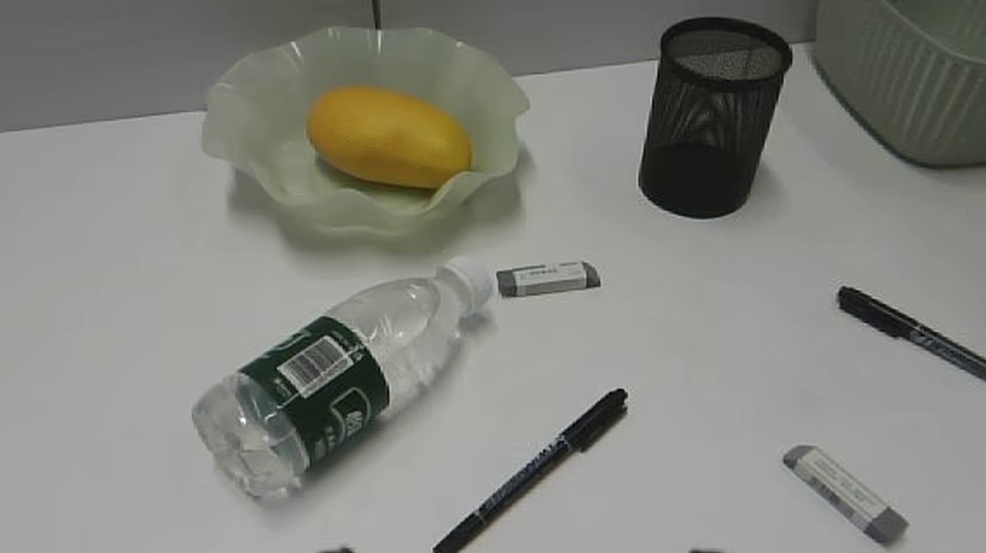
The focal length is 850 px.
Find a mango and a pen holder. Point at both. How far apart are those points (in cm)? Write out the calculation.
Mango: at (388, 133), depth ≈ 54.3 cm
Pen holder: at (715, 114), depth ≈ 51.1 cm
Difference in the image plane ≈ 20.0 cm
Depth difference = 54.3 - 51.1 = 3.2 cm
Straight-line distance = √(difference in the image plane² + depth difference²) = √(20.0² + 3.2²) = 20.3 cm
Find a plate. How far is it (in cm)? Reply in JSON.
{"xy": [255, 123], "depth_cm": 57.6}
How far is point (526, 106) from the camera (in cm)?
56.0
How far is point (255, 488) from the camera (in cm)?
41.3
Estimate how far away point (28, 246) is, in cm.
53.7
